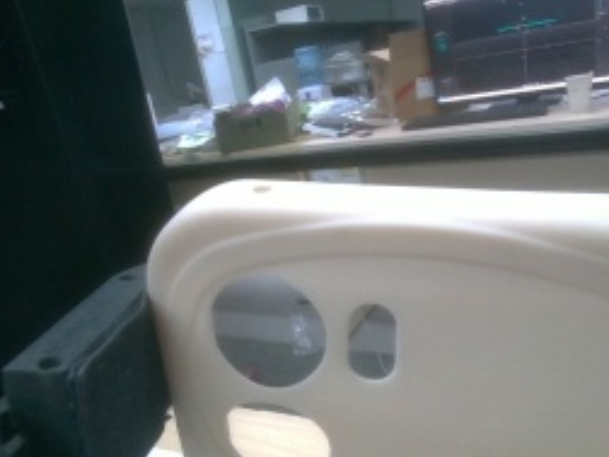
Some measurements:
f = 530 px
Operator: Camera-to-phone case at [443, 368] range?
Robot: Maybe 75 mm.
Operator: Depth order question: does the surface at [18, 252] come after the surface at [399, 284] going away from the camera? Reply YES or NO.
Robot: YES
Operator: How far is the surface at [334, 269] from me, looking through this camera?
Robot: Around 74 mm.
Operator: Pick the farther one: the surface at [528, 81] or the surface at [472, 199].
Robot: the surface at [528, 81]
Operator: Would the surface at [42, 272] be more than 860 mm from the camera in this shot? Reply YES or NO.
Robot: YES
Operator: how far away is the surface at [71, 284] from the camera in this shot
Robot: It's roughly 1553 mm from the lens.
